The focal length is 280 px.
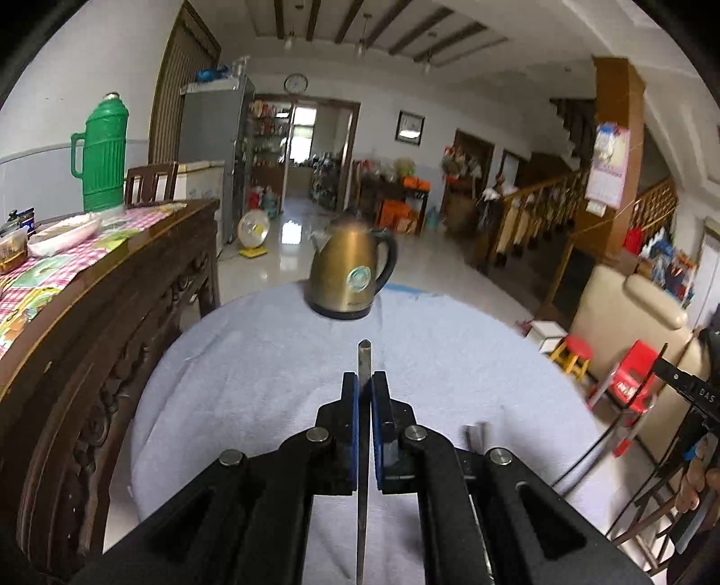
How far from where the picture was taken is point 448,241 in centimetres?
427.2

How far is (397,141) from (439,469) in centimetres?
503.2

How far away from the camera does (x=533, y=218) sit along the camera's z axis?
295.1 centimetres

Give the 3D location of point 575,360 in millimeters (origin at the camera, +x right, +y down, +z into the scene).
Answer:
(1465, 349, 1425)

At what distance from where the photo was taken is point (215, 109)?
188.1cm

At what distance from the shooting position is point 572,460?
31.7 centimetres

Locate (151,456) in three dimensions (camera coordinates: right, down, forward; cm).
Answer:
(-27.0, 19.3, 24.4)

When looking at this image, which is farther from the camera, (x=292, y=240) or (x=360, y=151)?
(x=360, y=151)

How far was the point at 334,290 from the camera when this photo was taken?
22.81 inches

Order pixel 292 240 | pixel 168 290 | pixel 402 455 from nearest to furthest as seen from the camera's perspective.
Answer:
pixel 402 455 < pixel 168 290 < pixel 292 240

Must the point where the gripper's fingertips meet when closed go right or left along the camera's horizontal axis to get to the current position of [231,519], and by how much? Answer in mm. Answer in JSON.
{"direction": "left", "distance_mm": 32}

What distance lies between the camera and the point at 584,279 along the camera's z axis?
1.791 m

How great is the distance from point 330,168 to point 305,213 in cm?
99.6

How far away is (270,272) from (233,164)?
121.1 centimetres

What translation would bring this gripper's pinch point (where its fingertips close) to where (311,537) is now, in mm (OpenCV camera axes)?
(-51, 212, 88)

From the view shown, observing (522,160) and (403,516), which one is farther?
(522,160)

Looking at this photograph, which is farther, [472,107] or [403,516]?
[472,107]

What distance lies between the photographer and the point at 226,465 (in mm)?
63

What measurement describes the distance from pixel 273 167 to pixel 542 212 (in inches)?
159.69

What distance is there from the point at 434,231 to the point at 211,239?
15.254ft

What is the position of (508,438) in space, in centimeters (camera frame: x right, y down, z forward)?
(24.3, 21.2, 36.8)

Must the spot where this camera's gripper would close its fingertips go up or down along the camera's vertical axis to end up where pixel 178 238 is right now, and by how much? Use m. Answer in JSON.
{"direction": "up", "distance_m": 0.181}

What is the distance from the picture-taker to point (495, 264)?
312.5cm

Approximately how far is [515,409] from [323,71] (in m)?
4.920

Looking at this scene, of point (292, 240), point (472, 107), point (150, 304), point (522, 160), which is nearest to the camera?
point (150, 304)

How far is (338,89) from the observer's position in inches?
135.09

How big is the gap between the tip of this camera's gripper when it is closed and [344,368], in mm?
352
